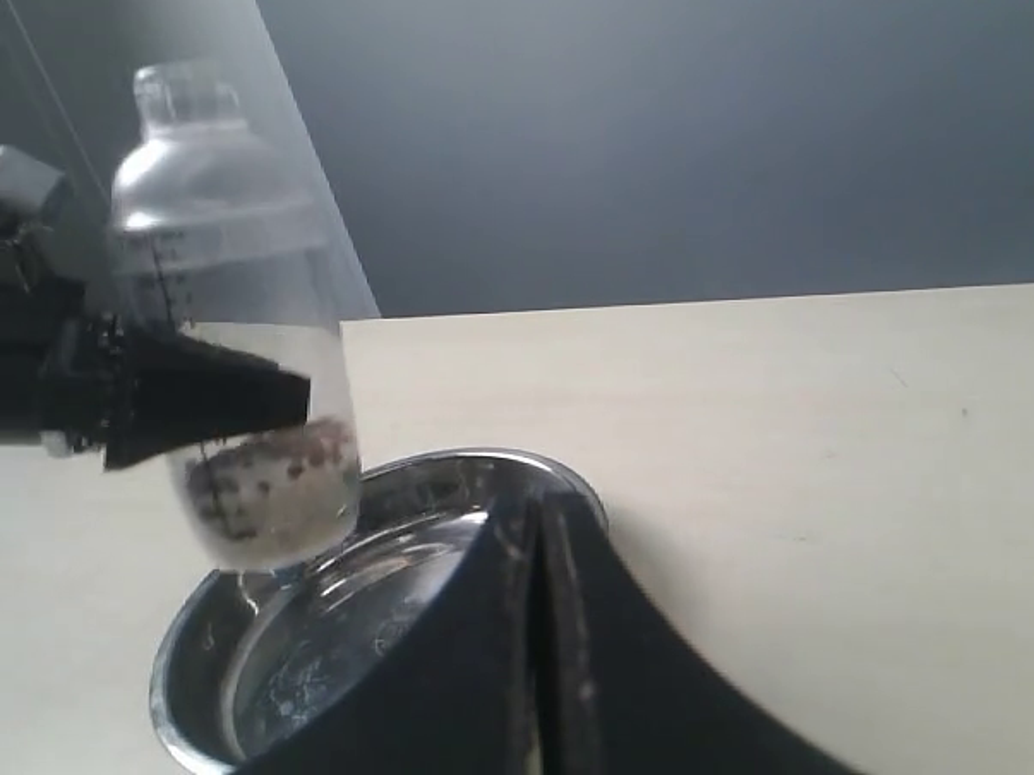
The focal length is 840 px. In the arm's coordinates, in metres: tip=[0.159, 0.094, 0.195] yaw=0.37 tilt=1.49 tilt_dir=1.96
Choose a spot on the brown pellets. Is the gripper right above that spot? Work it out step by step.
Brown pellets: pixel (283, 455)
Where the gripper would land: below the picture
Error right in the picture ≈ -0.106 m
Error up in the picture ≈ 0.148 m
Picture right, in the arm's axes = (cos(yaw), sin(yaw)) = (cos(0.37), sin(0.37)) = (0.932, 0.362)
Picture up, in the arm's axes = (-sin(yaw), cos(yaw)) = (-0.362, 0.932)
Move = error right × picture right + error up × picture up = -0.106 × (0.932, 0.362) + 0.148 × (-0.362, 0.932) = (-0.152, 0.100) m
New position = tip + move = (0.159, 0.094) + (-0.152, 0.100) = (0.007, 0.194) m
Distance to move = √((-0.152)² + 0.100²) = 0.182 m
Lined up (within 0.02 m)? 0.182 ≥ 0.02, so no
